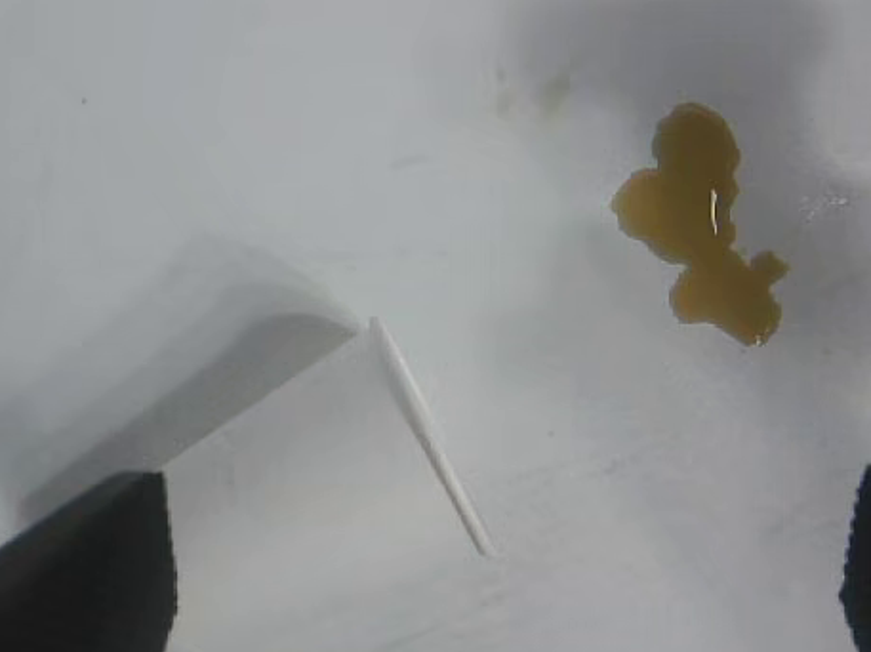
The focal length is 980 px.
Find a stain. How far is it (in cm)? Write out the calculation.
Position in the image: (675, 206)
Edge pixels: (655, 131), (744, 344)
Size in the image = sqrt((744 - 655)**2 + (344 - 131)**2) = 231 px
Actual size ~ 7.2 cm
Distance = focal length * actual size / size in the image = 980 * 7.2 / 231 = 30.5 cm
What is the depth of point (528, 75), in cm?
28.3
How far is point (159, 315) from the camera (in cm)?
26.0
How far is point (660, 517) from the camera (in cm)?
30.4
